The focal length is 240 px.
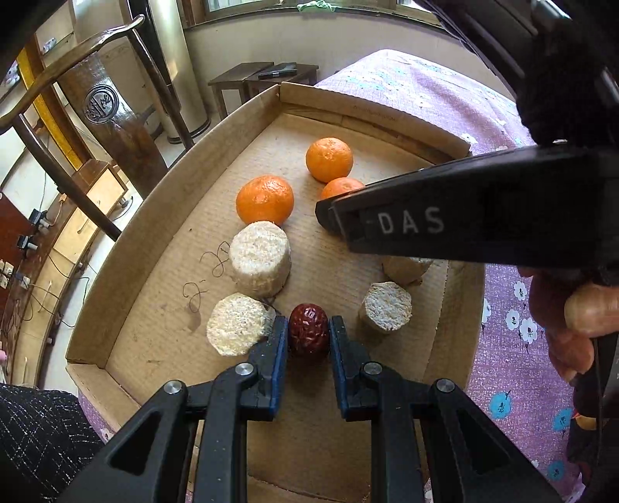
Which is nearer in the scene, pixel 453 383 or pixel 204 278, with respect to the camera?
pixel 453 383

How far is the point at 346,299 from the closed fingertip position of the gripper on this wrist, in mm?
27

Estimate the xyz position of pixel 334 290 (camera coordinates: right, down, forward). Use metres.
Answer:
(0.016, 0.018, 0.141)

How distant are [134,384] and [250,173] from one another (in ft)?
0.59

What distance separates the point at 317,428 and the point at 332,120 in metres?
0.26

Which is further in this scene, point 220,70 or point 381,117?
point 220,70

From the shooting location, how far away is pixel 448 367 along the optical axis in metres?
0.11

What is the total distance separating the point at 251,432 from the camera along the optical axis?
0.10 metres

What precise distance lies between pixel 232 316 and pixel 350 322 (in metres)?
0.07

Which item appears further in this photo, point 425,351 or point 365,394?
point 425,351

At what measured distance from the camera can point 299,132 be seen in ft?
0.68

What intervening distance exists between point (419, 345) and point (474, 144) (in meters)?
0.28

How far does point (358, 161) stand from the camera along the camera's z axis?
193mm

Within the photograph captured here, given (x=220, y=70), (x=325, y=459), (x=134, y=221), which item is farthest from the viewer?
(x=220, y=70)

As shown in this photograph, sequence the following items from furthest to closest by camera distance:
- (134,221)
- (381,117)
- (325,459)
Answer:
1. (381,117)
2. (134,221)
3. (325,459)

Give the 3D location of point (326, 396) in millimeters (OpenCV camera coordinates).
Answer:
(10, 74, 115)

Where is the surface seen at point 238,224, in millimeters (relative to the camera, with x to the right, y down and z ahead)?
(-49, -25, 159)

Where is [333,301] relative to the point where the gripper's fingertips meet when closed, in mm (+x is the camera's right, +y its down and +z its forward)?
(15, -11, 7)

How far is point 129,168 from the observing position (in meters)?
0.44

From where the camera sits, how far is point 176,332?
12.6cm

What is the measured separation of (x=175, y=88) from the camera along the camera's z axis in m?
1.09

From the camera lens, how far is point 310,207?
0.547 feet

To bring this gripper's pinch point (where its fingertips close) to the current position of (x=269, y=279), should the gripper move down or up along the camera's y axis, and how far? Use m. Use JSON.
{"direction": "up", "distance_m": 0.025}

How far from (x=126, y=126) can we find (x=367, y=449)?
70.2cm

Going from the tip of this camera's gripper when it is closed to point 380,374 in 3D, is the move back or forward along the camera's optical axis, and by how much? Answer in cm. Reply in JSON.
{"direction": "back", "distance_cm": 5.6}

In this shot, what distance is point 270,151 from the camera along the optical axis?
19.4 centimetres

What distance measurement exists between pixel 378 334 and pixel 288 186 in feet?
0.35
